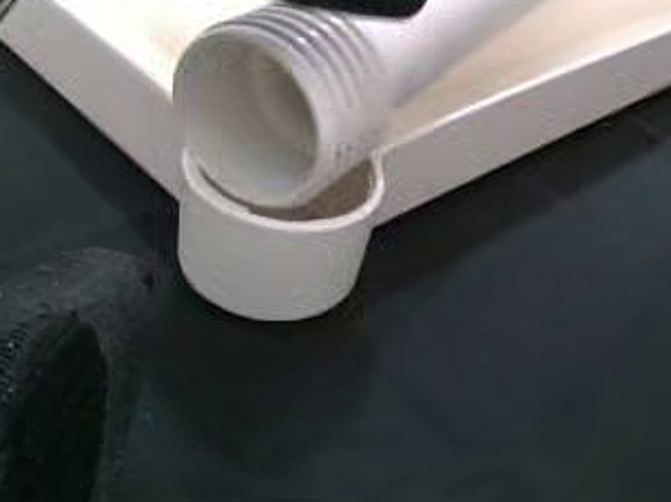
Q1. How far into the scene is pixel 47,153, counting from the camera? Report lengths in centimetres. Return JSON.
A1. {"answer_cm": 28.6}

Q2. Need depth of pixel 559,246 from the camera. Report lengths in centimetres. Return JSON.
A2. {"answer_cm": 29.9}

Q3. I'd like to know which is nearer the camera: pixel 355,222 or pixel 142,350. Return JSON.
A3. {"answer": "pixel 142,350"}

Q4. What depth would a depth sensor at the camera report for pixel 38,315? Report lengths in centimetres. Return JSON.
A4. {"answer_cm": 8.0}

Q5. Taking depth into account, what's the distance between pixel 142,350 and pixel 559,246? Report lengths in centimetres. Return JSON.
A5. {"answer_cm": 22.3}

